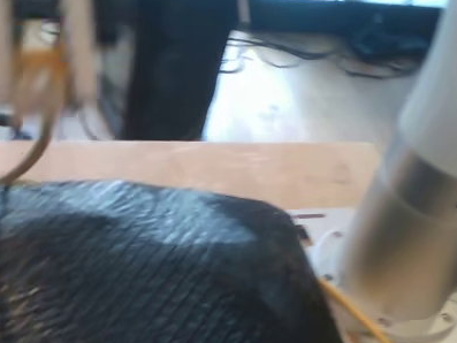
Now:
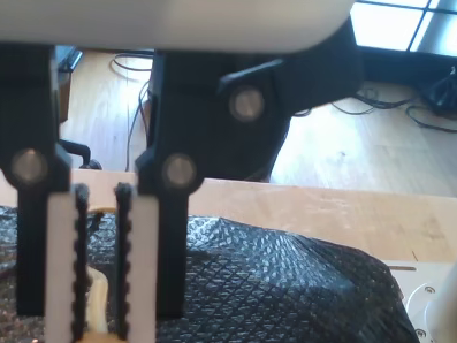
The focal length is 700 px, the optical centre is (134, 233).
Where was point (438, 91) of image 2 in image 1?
[365, 39]
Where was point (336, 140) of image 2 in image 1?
[268, 95]
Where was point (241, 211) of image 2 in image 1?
[152, 172]
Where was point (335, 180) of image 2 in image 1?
[268, 134]
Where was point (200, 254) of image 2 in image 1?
[102, 219]
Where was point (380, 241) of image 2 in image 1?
[291, 191]
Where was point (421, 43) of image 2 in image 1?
out of view
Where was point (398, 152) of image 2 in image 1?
[329, 102]
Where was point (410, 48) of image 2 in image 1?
out of view
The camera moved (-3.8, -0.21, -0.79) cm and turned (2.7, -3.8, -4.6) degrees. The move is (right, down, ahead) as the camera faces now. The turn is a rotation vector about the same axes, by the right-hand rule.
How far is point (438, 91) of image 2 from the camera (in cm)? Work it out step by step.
In image 1: (365, 39)
Lens distortion: small
With the camera's turn undone = (365, 39) rotated by (-2.7, 3.8, 4.6) degrees = (429, 91)
Parallax in x = 429 - 438 = -9 px, too small to triangulate
Depth by eye ≈ 256.5 cm
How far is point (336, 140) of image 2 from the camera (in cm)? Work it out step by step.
In image 1: (268, 95)
Lens distortion: small
With the camera's turn undone = (268, 95) rotated by (-2.7, 3.8, 4.6) degrees = (325, 140)
Parallax in x = 325 - 336 = -11 px
Pixels from centre = 325 - 134 = 191 px
Depth = (focal length · move right - pixels from centre · move ahead) / parallax = (700 · (-3.8) - 191 · (-0.79)) / (-11) = (-2660 - (-150.89)) / (-11) = -2509.11 / (-11) = 228.1 cm
